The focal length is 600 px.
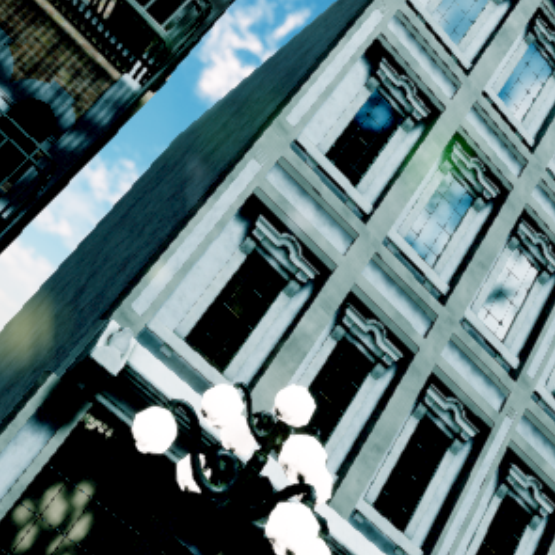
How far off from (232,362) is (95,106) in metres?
3.51

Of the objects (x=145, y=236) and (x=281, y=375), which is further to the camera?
(x=145, y=236)

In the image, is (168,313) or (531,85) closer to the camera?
(168,313)

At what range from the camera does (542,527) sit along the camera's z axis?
914 cm

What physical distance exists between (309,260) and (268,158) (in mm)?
1365

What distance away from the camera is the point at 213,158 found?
959 centimetres

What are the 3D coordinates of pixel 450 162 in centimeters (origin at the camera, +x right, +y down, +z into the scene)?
(241, -166, 877)

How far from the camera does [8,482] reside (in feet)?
18.3

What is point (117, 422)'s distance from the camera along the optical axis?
6.04m

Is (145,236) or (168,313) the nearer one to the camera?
(168,313)

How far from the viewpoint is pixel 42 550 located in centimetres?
577

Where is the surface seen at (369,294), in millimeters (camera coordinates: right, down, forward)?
(1120, 189, 7737)

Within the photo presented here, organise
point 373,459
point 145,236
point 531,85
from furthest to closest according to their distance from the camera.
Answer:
point 531,85, point 145,236, point 373,459

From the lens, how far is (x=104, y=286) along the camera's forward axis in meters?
8.53

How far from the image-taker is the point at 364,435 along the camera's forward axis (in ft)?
25.0

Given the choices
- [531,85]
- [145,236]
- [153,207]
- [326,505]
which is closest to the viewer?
[326,505]

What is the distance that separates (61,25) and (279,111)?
2925 mm

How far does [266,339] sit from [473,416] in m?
3.33

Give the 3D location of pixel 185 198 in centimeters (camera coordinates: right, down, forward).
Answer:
(-140, -119, 880)

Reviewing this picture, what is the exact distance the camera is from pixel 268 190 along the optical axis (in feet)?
23.4

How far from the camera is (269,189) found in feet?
23.4

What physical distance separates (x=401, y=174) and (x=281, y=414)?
17.4 feet

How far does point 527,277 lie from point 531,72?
3321 mm
